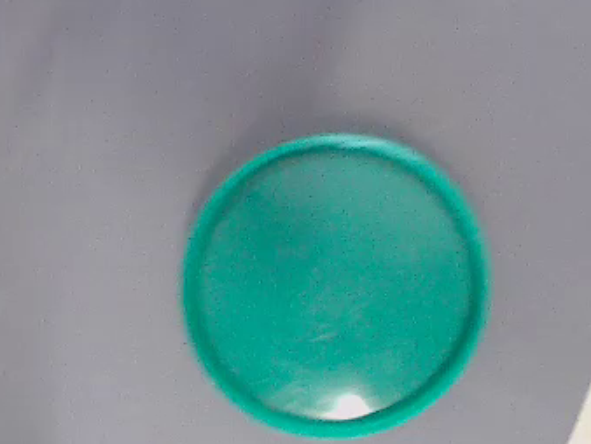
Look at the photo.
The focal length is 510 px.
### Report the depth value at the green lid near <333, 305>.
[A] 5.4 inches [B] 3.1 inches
[A]

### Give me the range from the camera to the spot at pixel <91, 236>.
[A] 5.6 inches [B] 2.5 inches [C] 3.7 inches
[A]

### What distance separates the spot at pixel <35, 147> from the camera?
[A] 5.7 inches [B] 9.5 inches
[A]

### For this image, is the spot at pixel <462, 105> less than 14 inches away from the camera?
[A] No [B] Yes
[B]

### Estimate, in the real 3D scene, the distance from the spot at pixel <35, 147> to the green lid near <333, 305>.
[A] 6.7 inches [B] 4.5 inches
[B]

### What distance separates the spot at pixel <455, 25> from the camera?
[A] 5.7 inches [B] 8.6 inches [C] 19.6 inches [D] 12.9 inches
[A]

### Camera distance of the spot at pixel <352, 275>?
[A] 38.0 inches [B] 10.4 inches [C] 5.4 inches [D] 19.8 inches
[C]

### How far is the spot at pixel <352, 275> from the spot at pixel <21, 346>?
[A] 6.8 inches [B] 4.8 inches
[B]

